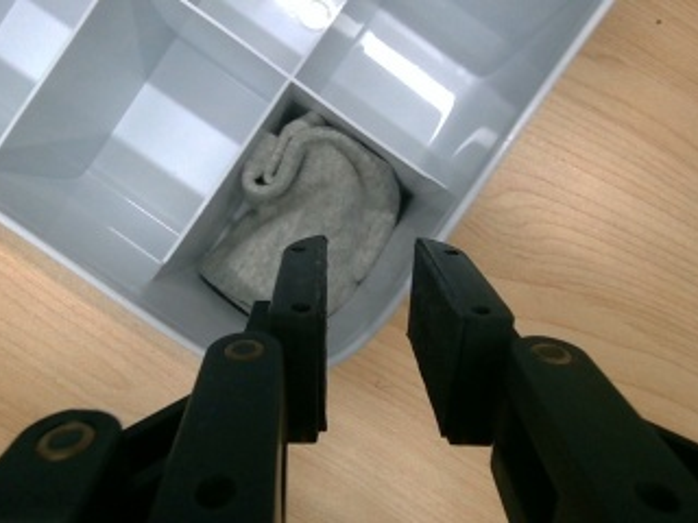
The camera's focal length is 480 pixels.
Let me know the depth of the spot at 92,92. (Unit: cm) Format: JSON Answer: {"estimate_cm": 16.6}
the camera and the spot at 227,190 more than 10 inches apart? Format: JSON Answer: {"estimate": false}
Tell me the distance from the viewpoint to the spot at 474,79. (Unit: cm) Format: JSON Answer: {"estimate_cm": 20.3}
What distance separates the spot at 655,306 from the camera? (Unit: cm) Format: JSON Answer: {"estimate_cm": 21.6}
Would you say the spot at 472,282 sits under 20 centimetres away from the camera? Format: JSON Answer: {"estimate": true}
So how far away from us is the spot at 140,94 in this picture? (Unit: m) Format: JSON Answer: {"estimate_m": 0.194}
